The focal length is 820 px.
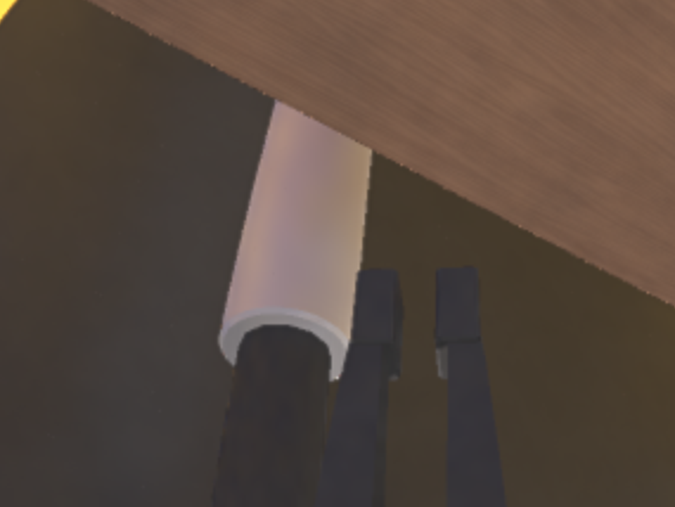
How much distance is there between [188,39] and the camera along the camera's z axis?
1.308ft

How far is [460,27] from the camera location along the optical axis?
378 mm

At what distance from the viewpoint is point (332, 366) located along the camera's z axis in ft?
1.817

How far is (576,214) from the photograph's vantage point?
0.459m

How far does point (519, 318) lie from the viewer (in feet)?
3.280

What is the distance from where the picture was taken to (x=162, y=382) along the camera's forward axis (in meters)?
0.697

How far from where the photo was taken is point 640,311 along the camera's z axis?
1157 mm
